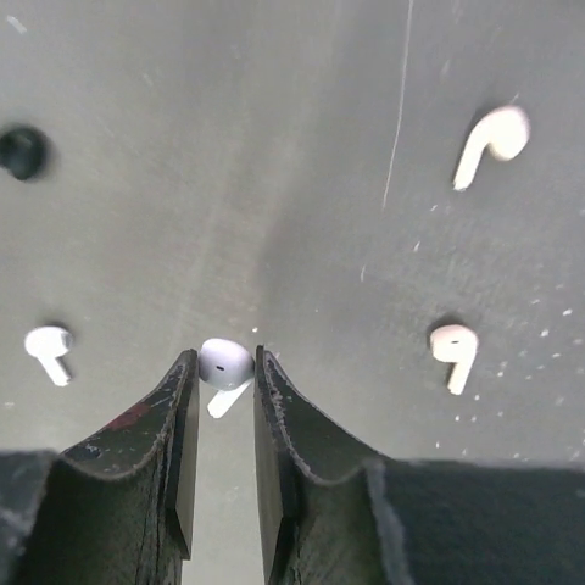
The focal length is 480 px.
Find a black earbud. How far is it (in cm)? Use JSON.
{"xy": [20, 149], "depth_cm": 21.0}
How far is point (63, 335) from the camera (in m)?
0.234
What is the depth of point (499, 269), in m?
0.194
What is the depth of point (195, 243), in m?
0.215
